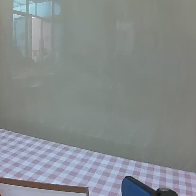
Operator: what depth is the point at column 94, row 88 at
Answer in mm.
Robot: 487 millimeters from the camera.
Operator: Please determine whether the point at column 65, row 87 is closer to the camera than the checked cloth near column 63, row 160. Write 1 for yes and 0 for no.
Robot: 0
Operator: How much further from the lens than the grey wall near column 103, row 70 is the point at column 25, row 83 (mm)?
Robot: Something like 73 millimeters.
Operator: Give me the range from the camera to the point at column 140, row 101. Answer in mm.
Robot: 457 millimeters, roughly.
